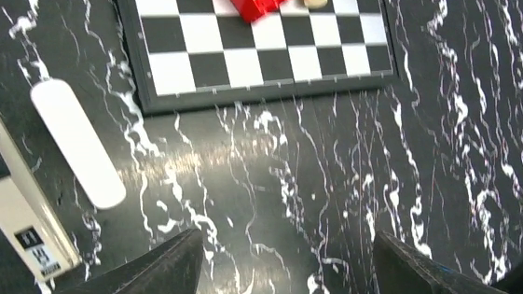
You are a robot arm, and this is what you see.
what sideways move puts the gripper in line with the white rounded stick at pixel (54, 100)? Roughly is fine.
Left 18 cm.

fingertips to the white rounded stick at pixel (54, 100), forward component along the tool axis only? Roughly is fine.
15 cm.

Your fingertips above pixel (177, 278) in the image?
Yes.

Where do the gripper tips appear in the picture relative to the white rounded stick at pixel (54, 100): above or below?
Below.

